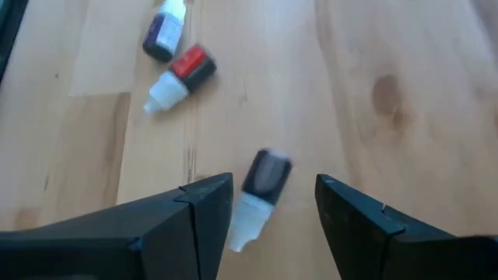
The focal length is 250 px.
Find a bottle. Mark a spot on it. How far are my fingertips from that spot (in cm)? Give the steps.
Where the fingertips would meet: pixel (279, 183), depth ≈ 10.9 cm
Bottle: pixel (161, 41), depth ≈ 14.7 cm
Ahead = object depth - fingertip depth = 14.7 - 10.9 = 3.8 cm
Right of the fingertips ≈ -6.5 cm
Down from the fingertips ≈ -7.7 cm
Straight-line distance = √(ahead² + right² + down²) = √(3.8² + (-6.5)² + (-7.7)²) = 10.8 cm
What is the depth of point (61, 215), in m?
0.132
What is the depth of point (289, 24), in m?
0.162
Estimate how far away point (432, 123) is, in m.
0.133
